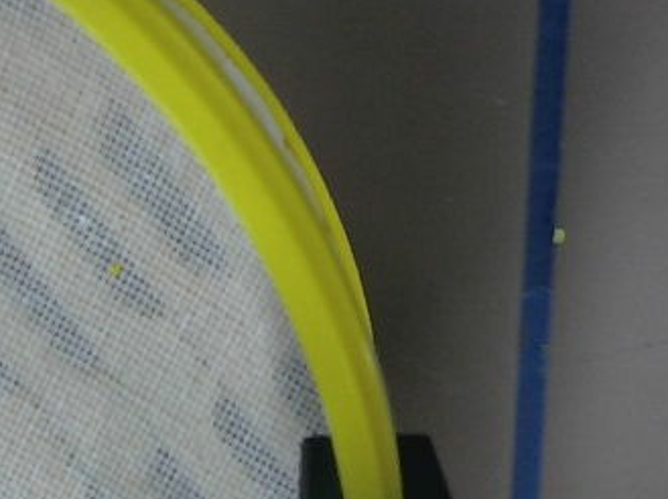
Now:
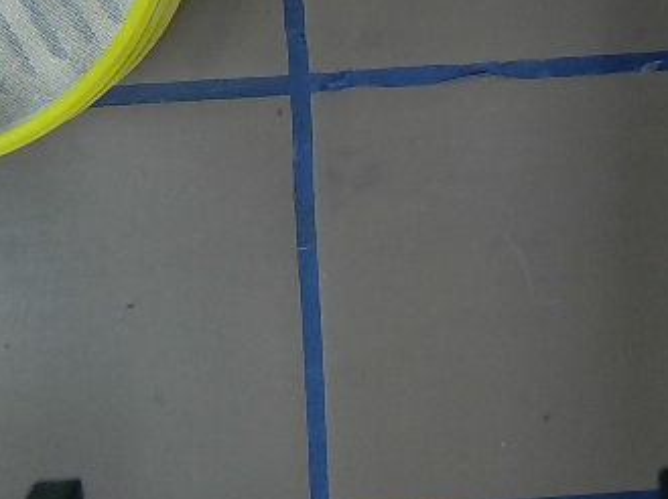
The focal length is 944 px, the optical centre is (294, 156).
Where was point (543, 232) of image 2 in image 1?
out of view
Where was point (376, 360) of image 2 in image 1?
out of view
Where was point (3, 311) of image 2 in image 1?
out of view
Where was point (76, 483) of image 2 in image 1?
on the gripper
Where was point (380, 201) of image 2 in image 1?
out of view
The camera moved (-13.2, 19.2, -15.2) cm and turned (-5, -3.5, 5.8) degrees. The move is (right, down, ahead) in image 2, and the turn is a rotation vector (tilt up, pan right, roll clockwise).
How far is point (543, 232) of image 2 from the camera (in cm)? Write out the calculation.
Same point in image 1: out of view, so can't triangulate
Estimated depth ≈ 49.0 cm
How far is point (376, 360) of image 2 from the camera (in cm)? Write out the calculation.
Same point in image 1: out of view, so can't triangulate
Estimated depth ≈ 49.9 cm
